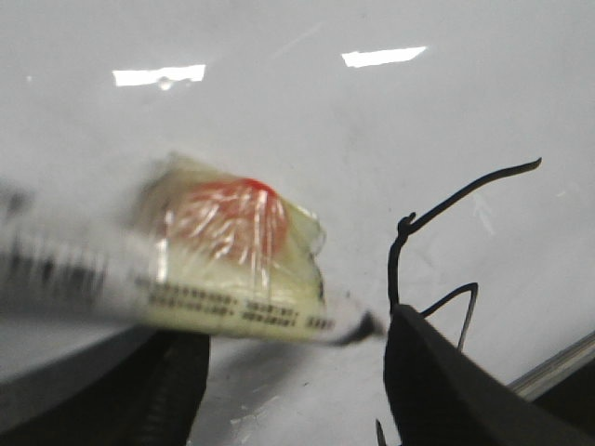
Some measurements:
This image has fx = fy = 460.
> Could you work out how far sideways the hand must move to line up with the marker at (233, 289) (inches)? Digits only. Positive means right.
-0.5
